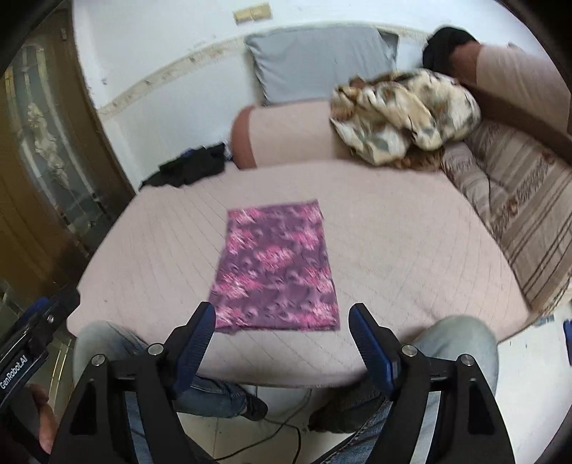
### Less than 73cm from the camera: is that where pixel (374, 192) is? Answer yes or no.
yes

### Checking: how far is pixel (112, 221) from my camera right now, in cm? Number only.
105.2

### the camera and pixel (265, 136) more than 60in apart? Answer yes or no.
no

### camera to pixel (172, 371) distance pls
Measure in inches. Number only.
2.6

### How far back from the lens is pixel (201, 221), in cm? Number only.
62.3

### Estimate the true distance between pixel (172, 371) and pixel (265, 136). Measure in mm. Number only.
859

